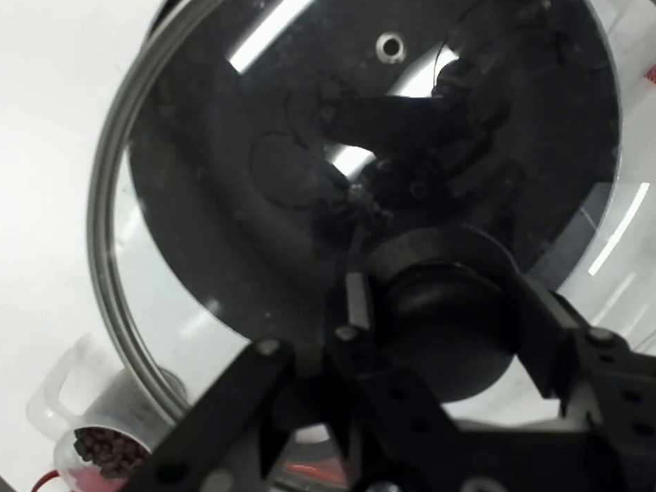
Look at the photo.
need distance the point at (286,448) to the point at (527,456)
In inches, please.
2.2in

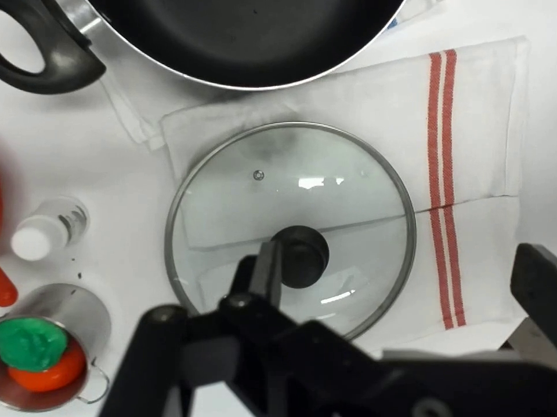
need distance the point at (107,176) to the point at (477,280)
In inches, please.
15.4in

